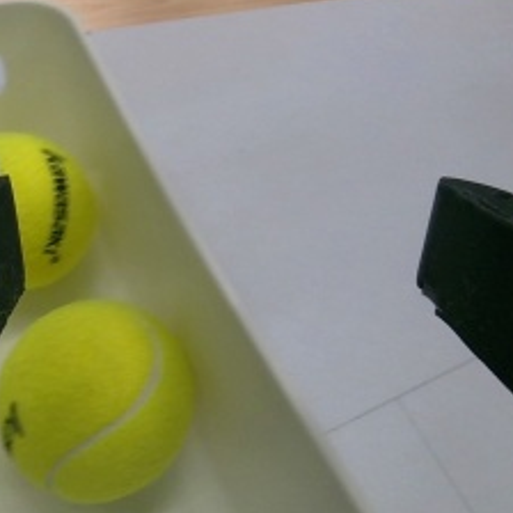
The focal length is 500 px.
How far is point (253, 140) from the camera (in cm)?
31.4
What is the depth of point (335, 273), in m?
0.26
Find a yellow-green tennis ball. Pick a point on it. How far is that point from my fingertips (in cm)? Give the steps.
Where the fingertips would meet: pixel (211, 226), depth ≈ 10.8 cm
Yellow-green tennis ball: pixel (95, 395), depth ≈ 14.8 cm
Forward = object depth − fingertip depth = 14.8 − 10.8 = 4.0 cm
Right of the fingertips ≈ -3.3 cm
Down from the fingertips ≈ 4.9 cm
Total distance = √(forward² + right² + down²) = √(4.0² + (-3.3)² + 4.9²) = 7.1 cm
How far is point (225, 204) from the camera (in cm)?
28.1
